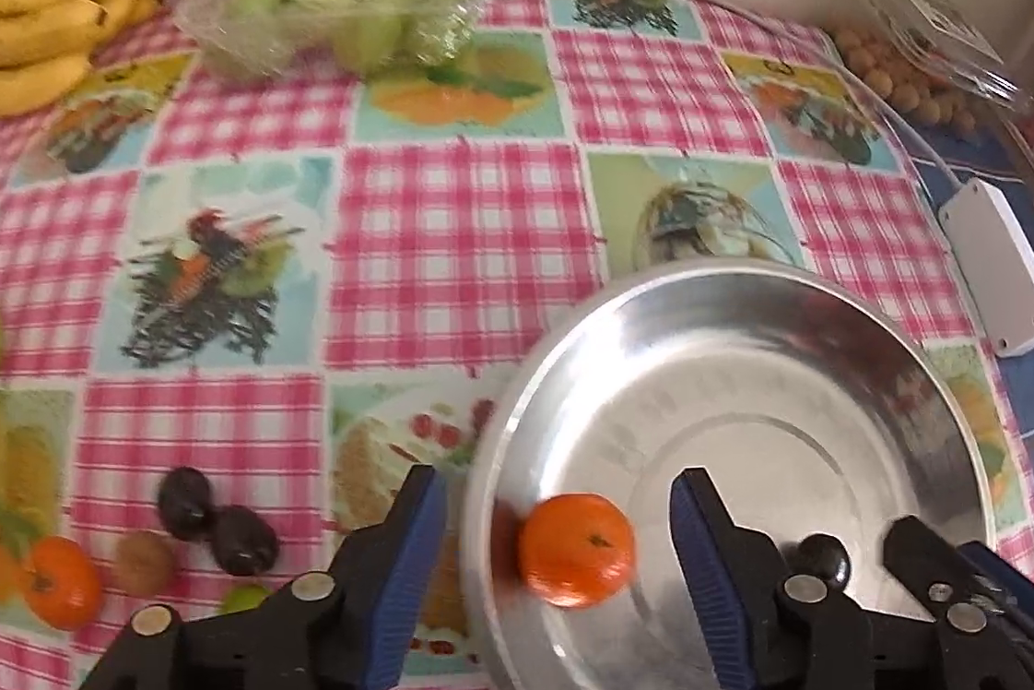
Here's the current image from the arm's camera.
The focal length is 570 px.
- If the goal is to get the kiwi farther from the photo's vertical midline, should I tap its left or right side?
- Right
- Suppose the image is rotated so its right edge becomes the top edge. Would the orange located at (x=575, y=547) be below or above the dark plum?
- Below
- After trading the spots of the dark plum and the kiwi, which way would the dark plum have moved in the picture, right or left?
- Left
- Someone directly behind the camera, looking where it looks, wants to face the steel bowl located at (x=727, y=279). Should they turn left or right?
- Right
